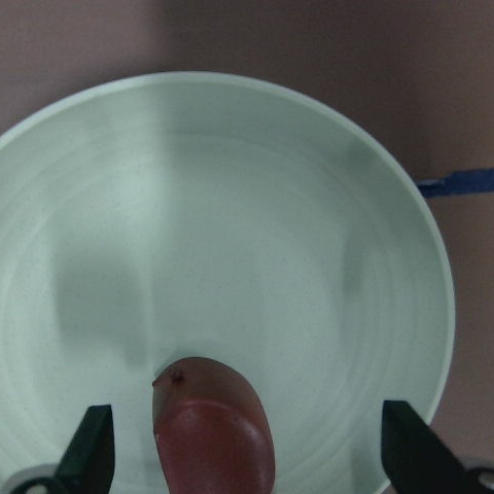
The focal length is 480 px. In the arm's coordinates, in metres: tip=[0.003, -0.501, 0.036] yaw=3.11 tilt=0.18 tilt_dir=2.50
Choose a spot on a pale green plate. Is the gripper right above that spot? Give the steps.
Pale green plate: pixel (184, 207)
Where the gripper would land: (242, 415)
Error right in the picture ~ -0.015 m
Error up in the picture ~ 0.068 m
Picture right, in the arm's axes = (cos(yaw), sin(yaw)) = (cos(3.11), sin(3.11)) = (-1.000, 0.032)
Picture up, in the arm's axes = (-sin(yaw), cos(yaw)) = (-0.032, -1.000)
Move = error right * picture right + error up * picture up = -0.015 * (-1.000, 0.032) + 0.068 * (-0.032, -1.000) = (0.013, -0.068) m
New position = tip + move = (0.003, -0.501) + (0.013, -0.068) = (0.016, -0.569) m
Distance to move = sqrt(0.013**2 + (-0.068)**2) = 0.069 m
Lined up (within 0.02 m)? 0.069 >= 0.02, so no
